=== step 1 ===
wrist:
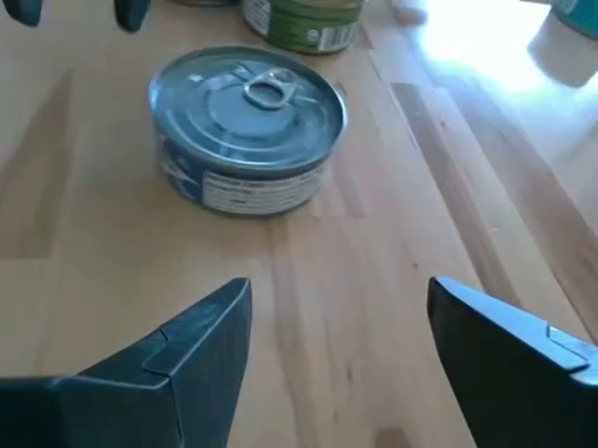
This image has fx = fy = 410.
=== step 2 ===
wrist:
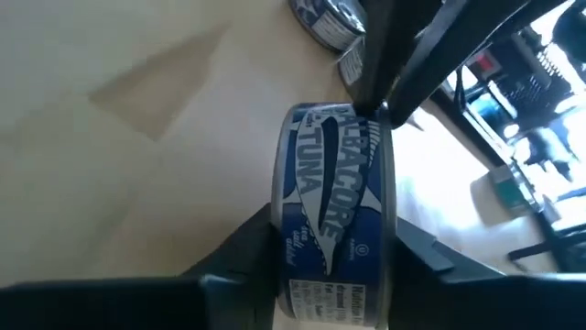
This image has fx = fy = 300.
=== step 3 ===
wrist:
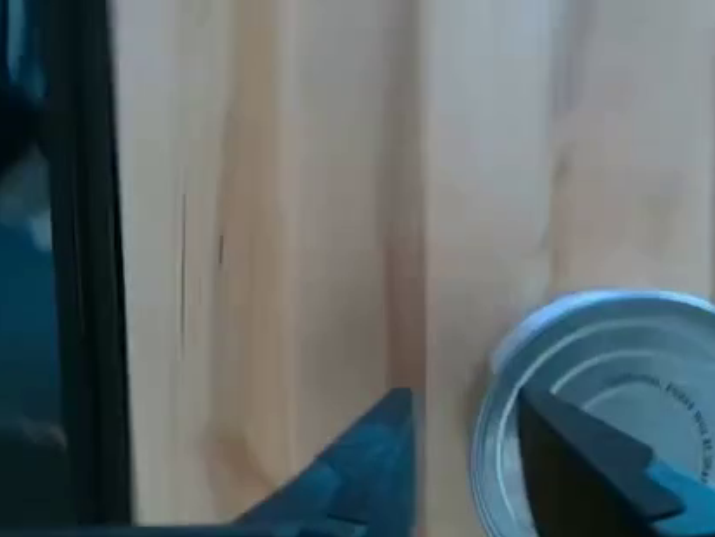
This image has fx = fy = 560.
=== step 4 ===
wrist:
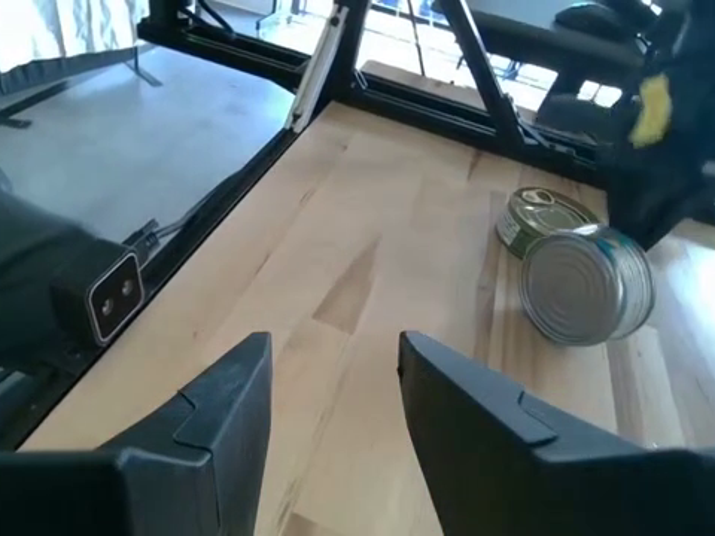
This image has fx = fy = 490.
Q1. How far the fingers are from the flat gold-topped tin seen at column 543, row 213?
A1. around 15.4 in

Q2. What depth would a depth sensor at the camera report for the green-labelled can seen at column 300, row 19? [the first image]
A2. around 10.0 in

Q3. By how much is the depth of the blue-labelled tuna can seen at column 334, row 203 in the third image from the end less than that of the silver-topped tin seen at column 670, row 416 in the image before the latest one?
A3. 2.5 in

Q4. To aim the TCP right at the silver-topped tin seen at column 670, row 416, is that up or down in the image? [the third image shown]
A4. down

